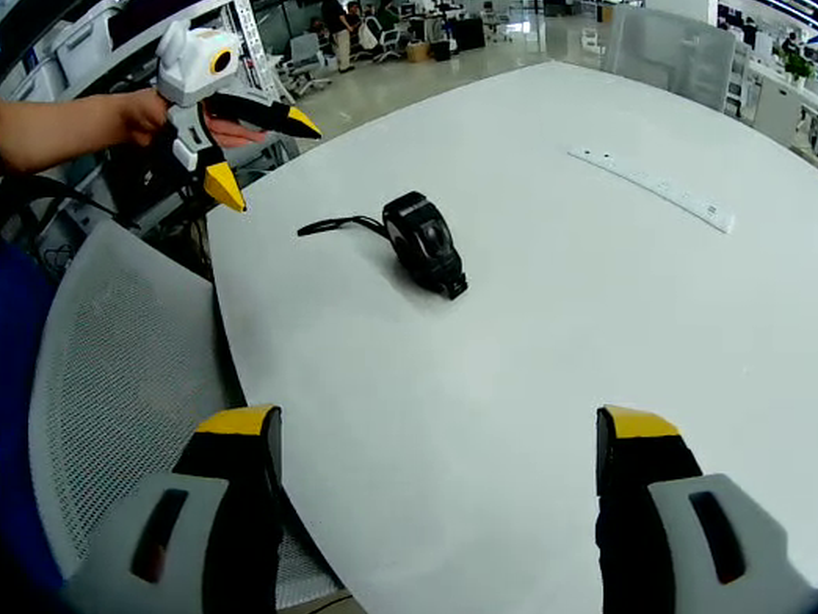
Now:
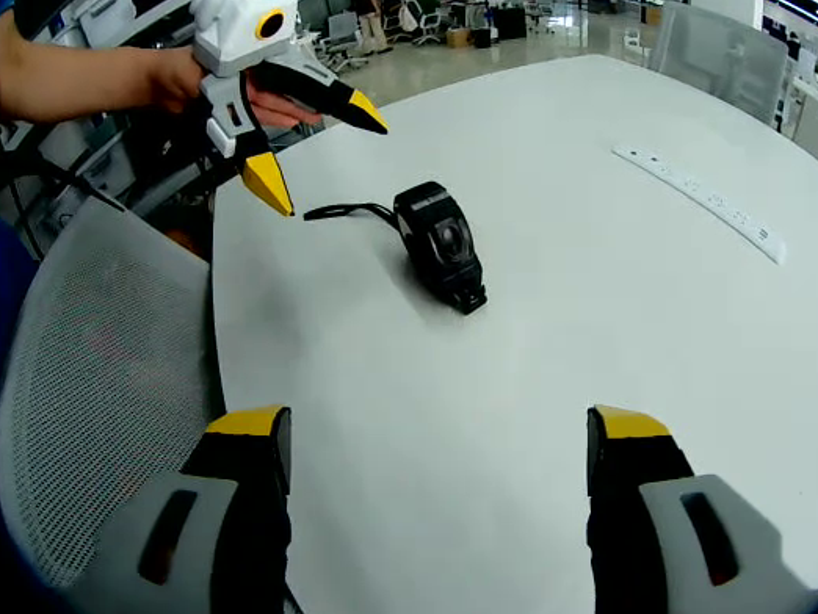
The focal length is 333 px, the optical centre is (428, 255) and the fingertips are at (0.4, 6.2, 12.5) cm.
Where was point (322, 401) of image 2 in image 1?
[331, 398]
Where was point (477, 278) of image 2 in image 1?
[457, 267]
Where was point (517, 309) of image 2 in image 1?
[498, 298]
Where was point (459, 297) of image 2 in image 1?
[445, 285]
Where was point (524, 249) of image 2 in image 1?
[495, 244]
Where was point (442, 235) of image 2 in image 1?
[427, 233]
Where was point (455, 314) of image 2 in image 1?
[442, 300]
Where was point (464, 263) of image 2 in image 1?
[446, 257]
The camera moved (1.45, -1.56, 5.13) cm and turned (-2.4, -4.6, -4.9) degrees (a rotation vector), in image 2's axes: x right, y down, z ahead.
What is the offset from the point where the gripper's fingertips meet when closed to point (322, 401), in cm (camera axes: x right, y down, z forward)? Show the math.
In image 1: (331, 398)
Lens distortion: too large to triangulate
Estimated depth ≈ 23.8 cm
Right of the camera ≈ -8.5 cm
Down from the camera ≈ 11.7 cm
Offset = (right, down, depth) - fingertips = (-8.5, 11.7, 23.8) - (0.4, 6.2, 12.5) = (-8.9, 5.5, 11.3) cm
Between the fingers? no
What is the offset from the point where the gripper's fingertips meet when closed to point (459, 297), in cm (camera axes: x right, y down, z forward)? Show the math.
In image 1: (445, 285)
Lens distortion: too large to triangulate
Estimated depth ≈ 27.4 cm
Right of the camera = (x - centre x) · depth / focal length = (459 - 428) · 27.4 / 333 = 2.6 cm
Down from the camera = (y - centre y) · depth / focal length = (297 - 255) · 27.4 / 333 = 3.5 cm
Offset = (right, down, depth) - fingertips = (2.6, 3.5, 27.4) - (0.4, 6.2, 12.5) = (2.2, -2.7, 14.9) cm
Between the fingers? no
